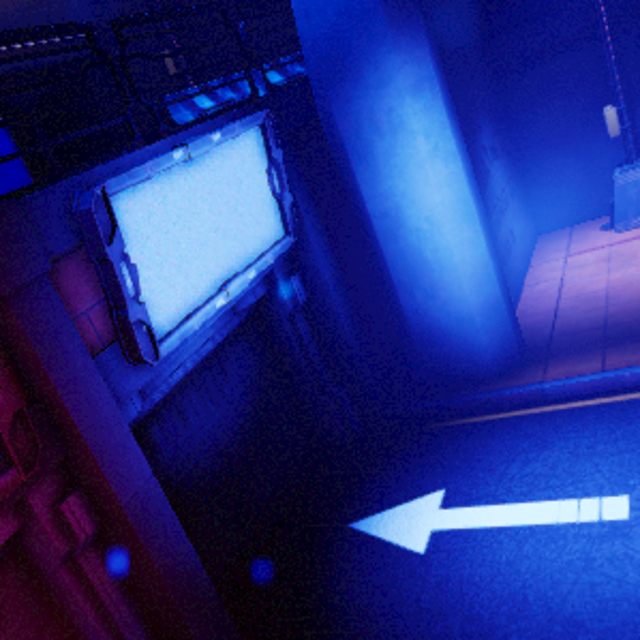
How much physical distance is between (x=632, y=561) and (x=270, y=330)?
5.28 m

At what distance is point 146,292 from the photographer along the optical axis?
6.02 metres

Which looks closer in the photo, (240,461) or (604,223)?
(240,461)

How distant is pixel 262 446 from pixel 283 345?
1553mm

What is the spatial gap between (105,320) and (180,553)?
87.3 inches

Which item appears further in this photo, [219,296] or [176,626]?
[219,296]

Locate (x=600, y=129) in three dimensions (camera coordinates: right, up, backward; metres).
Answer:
(5.11, 3.45, -14.54)

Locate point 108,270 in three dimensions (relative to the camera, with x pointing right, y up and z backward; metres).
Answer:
(-1.78, 0.39, -5.55)

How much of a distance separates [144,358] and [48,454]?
3.91 feet

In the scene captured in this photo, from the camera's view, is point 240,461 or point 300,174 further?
point 300,174

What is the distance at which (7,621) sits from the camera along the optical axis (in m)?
5.00

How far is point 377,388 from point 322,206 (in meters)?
2.90

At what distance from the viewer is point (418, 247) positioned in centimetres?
967

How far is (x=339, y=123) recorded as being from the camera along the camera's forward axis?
30.7 feet

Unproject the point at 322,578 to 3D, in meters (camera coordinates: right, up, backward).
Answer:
(0.00, -2.89, -7.37)

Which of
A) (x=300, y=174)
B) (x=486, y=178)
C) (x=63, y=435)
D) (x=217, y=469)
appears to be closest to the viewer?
(x=63, y=435)

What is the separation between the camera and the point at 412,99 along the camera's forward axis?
29.7 ft

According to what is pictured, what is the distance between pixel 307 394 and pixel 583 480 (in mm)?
3865

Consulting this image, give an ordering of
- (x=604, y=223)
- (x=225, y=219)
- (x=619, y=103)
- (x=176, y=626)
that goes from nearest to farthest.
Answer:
(x=176, y=626) < (x=225, y=219) < (x=619, y=103) < (x=604, y=223)

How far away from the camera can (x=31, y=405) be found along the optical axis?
5012mm

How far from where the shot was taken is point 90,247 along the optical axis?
5477 mm

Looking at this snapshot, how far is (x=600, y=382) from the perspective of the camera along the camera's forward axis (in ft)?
29.8

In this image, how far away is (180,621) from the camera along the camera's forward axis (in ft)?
18.5
